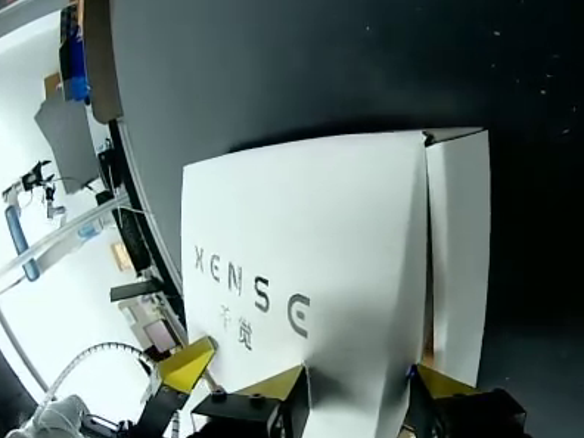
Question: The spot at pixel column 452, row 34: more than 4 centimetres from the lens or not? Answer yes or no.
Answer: yes

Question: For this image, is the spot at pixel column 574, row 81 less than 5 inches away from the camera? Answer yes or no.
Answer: yes

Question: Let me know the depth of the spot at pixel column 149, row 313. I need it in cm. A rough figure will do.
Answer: ~299 centimetres

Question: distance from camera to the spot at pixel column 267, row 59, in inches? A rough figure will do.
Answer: ~7 inches

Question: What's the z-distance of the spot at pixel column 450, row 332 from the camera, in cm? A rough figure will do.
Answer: ~9 centimetres

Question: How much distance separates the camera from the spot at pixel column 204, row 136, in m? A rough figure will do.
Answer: ~0.27 metres

